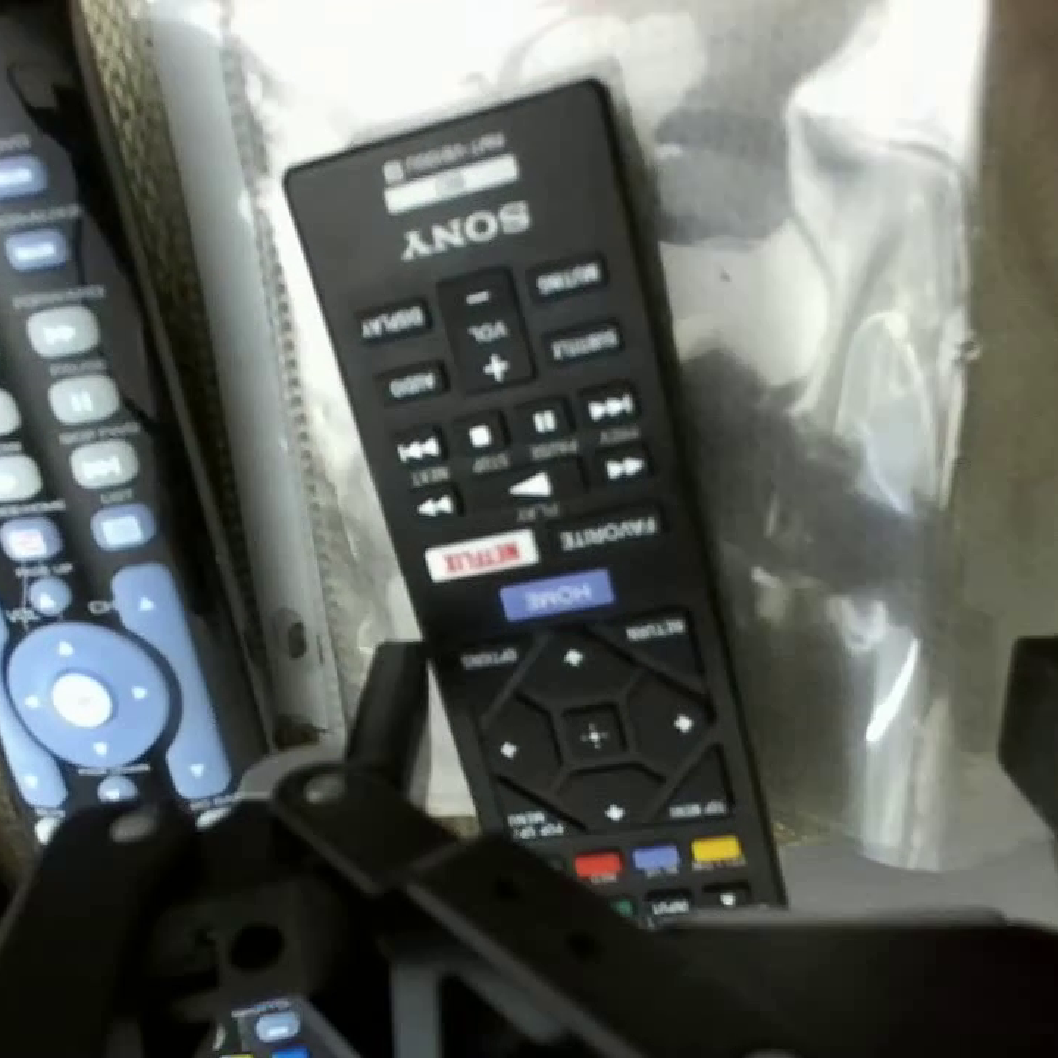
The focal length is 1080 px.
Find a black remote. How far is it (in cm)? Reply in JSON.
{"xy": [484, 276], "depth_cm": 14.4}
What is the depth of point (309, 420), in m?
0.174
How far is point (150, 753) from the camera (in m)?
0.170
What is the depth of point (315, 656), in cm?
18.7
